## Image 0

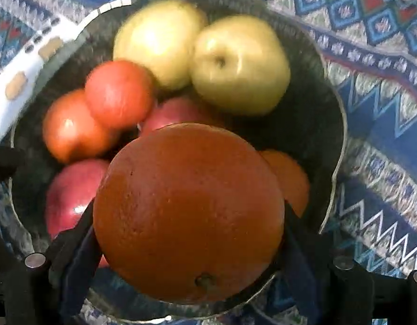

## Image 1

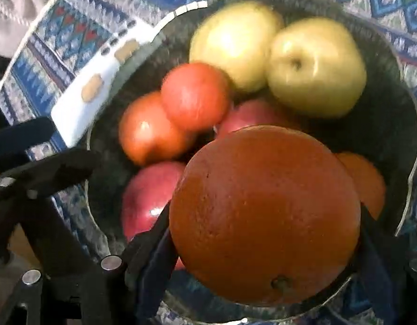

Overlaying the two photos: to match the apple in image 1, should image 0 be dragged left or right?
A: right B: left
A
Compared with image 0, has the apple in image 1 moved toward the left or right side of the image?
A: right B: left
A
